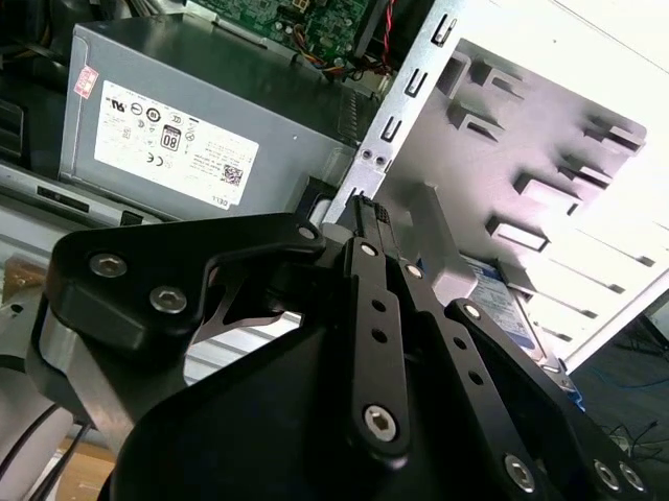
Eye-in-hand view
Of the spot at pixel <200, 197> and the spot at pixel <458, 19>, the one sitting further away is the spot at pixel <200, 197>.
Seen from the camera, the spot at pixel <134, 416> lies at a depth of 65 millimeters.
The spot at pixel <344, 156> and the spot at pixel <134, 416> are 164 millimeters apart.
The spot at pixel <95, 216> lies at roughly 220 millimeters from the camera.
